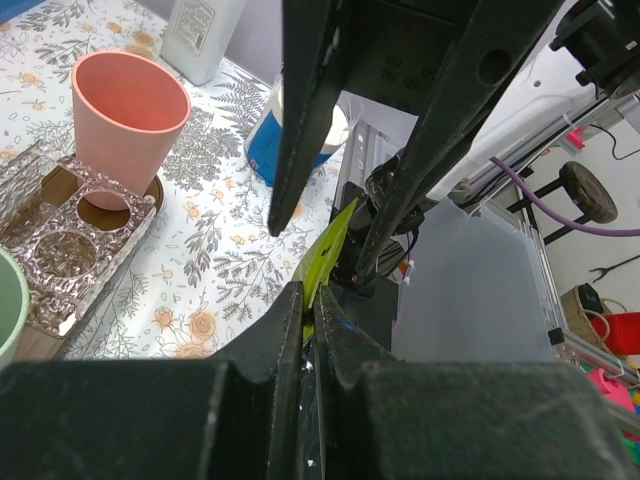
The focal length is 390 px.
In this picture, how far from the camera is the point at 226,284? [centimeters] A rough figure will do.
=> 44 centimeters
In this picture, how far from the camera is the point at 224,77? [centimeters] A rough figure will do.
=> 63 centimeters
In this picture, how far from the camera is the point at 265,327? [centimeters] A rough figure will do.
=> 10 centimeters
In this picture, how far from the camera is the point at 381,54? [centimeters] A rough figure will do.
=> 15 centimeters
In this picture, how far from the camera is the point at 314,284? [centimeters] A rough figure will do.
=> 14 centimeters
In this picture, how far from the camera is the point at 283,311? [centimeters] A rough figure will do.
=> 11 centimeters
